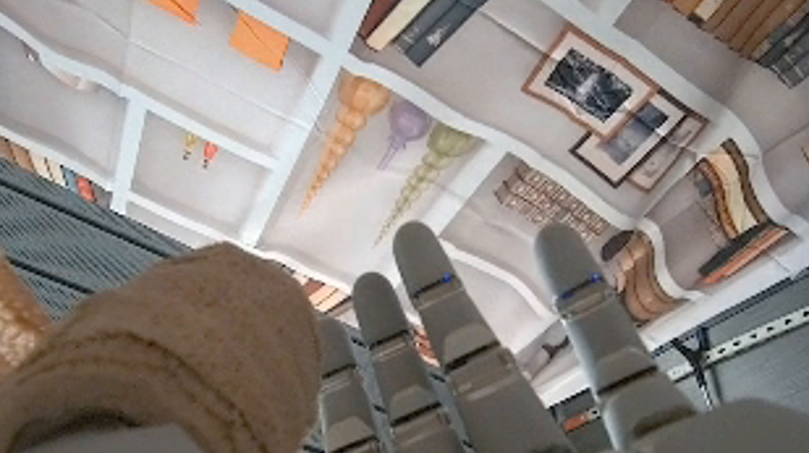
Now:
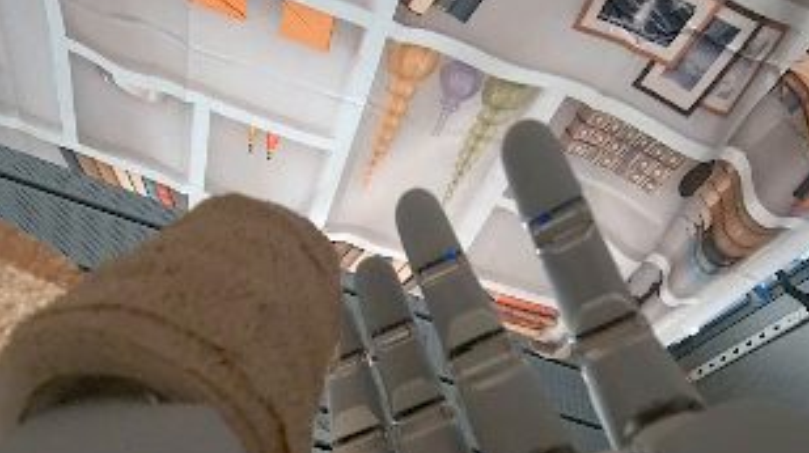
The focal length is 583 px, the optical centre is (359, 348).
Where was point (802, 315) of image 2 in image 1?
[686, 369]
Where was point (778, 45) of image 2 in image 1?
[698, 136]
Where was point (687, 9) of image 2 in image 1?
[625, 90]
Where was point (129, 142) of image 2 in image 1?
[51, 128]
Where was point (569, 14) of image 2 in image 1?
[519, 76]
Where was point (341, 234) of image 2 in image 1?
[273, 253]
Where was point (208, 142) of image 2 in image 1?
[140, 142]
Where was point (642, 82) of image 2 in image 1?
[579, 150]
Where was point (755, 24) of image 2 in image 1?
[681, 114]
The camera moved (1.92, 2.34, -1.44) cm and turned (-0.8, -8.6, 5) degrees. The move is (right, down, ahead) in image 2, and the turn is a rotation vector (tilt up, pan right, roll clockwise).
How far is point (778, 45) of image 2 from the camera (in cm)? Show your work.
Same point in image 1: (698, 136)
Lens distortion: small, but non-square pixels can throw off triangulation
Estimated depth: about 59.3 cm
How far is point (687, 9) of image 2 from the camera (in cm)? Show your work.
Same point in image 1: (625, 90)
Lens distortion: small, but non-square pixels can throw off triangulation
Estimated depth: about 56.4 cm
